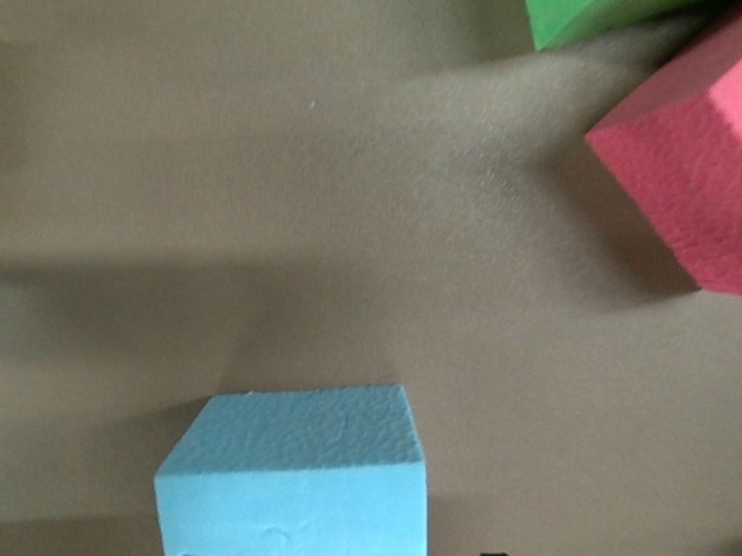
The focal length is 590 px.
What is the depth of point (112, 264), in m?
0.175
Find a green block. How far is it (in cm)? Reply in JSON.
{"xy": [564, 15], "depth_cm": 13.7}
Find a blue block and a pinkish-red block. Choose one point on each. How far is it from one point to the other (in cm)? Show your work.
Blue block: at (290, 493), depth ~ 12.6 cm
Pinkish-red block: at (715, 146), depth ~ 11.7 cm
Offset in the image plane ~ 11.3 cm
Depth offset = 12.6 - 11.7 = 0.9 cm
Total distance = sqrt(offset in the image plane**2 + depth offset**2) = sqrt(11.3**2 + 0.9**2) = 11.3 cm
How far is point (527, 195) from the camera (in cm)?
16.9
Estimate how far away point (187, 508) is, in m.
0.128
